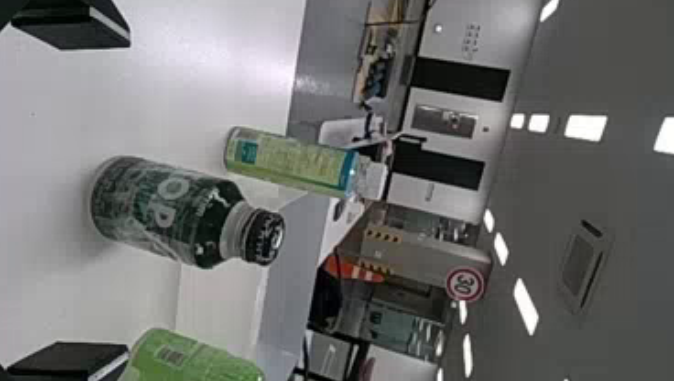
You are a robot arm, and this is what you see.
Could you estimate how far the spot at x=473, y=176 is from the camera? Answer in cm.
Roughly 905.1 centimetres.
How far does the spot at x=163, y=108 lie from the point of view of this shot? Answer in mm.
The camera is 325 millimetres from the spot at x=163, y=108.
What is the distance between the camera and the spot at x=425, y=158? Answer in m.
Looks like 9.206 metres.
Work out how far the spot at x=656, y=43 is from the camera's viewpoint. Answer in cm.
I'd say 372.2 centimetres.
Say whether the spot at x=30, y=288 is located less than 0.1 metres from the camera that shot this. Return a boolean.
false
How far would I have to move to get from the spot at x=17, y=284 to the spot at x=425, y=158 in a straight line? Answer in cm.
928.2 centimetres
